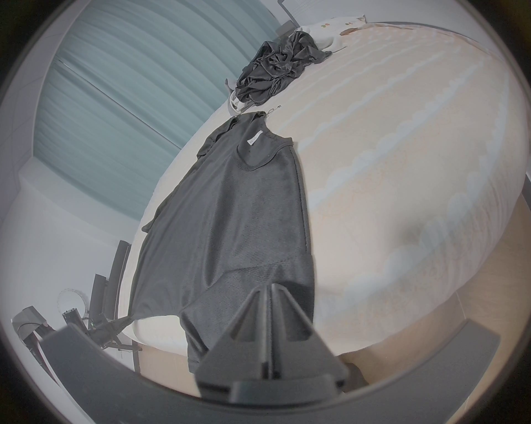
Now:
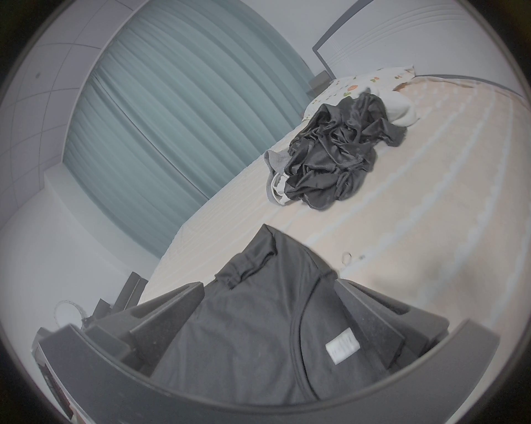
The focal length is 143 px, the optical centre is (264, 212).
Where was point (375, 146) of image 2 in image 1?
[306, 66]
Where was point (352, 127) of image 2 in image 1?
[285, 53]
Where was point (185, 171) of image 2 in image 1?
[156, 125]
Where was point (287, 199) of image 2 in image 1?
[241, 106]
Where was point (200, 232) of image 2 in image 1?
[177, 165]
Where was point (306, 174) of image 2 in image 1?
[250, 83]
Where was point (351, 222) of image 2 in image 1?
[276, 100]
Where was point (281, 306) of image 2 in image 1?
[232, 146]
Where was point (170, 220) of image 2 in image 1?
[146, 178]
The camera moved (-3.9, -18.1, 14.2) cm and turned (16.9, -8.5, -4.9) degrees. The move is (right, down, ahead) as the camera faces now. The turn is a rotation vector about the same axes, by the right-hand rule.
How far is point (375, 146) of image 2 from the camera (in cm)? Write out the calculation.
In image 1: (306, 66)
Lens distortion: too large to triangulate
Estimated depth: about 26.3 cm
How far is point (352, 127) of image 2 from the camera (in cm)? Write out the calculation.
In image 1: (285, 53)
Lens distortion: too large to triangulate
Estimated depth: about 24.8 cm
